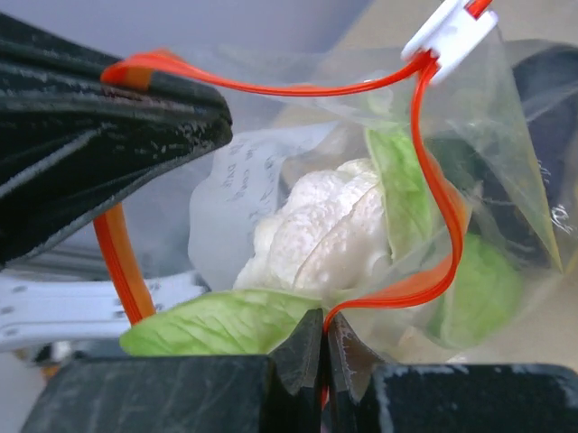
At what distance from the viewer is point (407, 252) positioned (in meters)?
0.157

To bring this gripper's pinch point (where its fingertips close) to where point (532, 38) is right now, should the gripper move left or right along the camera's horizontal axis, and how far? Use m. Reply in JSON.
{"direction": "right", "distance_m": 0.217}

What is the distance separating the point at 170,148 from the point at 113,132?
0.65 inches

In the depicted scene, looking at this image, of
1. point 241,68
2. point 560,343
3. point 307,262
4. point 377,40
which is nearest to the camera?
point 307,262

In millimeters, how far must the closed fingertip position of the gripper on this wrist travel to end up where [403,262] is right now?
40

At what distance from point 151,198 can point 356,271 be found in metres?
0.530

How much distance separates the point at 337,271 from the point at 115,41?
1.389 feet

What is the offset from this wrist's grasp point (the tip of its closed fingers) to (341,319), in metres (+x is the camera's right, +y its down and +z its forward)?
(0.003, -0.005, -0.023)

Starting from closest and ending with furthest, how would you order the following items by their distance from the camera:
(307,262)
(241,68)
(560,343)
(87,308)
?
1. (307,262)
2. (560,343)
3. (87,308)
4. (241,68)

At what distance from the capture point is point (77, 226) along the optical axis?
4.97 inches

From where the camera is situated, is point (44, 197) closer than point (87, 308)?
Yes

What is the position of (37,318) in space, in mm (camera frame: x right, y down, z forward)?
(-206, 85, 343)

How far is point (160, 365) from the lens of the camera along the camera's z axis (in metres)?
0.035

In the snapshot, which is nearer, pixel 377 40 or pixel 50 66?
pixel 50 66

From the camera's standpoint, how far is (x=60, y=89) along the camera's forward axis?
0.101 m

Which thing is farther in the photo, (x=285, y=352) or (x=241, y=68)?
(x=241, y=68)

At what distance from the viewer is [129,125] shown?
11.1cm

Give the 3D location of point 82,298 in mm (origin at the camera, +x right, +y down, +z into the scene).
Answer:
(-173, 69, 348)

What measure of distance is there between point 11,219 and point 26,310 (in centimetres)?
27.6

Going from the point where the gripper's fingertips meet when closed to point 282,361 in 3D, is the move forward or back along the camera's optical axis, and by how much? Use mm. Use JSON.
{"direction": "back", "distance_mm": 57}

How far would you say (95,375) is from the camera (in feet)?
0.113

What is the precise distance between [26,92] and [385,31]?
46.0 centimetres

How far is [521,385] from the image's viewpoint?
0.030 m

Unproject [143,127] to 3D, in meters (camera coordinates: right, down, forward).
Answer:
(-0.040, -0.024, 0.113)

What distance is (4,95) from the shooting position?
0.095 meters

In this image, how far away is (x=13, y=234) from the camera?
0.122 metres
